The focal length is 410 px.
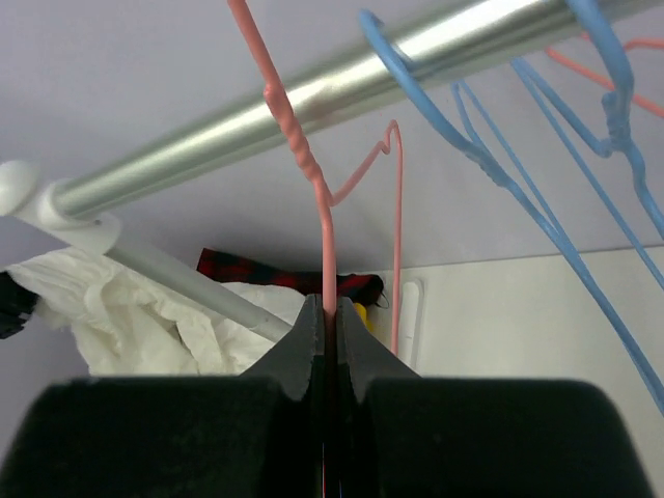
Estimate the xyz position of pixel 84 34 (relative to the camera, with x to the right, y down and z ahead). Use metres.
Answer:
(-0.246, -0.214, 0.393)

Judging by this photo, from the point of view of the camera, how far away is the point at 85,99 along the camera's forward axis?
0.47 metres

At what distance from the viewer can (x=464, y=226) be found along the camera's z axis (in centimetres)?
56.6

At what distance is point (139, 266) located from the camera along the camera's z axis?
250 mm

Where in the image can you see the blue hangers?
(617, 100)

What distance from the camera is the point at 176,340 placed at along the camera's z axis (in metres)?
0.61

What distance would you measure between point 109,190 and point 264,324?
19.2 centimetres

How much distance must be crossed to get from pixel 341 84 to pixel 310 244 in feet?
1.94

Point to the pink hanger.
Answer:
[328, 254]

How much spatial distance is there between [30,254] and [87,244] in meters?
0.62

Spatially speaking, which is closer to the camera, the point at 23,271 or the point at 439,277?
the point at 23,271

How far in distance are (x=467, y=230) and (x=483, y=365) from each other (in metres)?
0.19

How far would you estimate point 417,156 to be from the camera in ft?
1.49

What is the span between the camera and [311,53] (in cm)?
36.2

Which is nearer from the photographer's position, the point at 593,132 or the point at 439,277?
the point at 593,132

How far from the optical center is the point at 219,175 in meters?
0.56

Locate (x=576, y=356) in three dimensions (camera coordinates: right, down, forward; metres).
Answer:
(0.308, 0.132, 0.516)

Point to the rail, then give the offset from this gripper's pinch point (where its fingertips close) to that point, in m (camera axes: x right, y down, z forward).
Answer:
(311, 94), offset (-0.005, -0.065, -0.032)

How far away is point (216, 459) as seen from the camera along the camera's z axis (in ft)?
0.10

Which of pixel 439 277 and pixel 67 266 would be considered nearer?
pixel 67 266
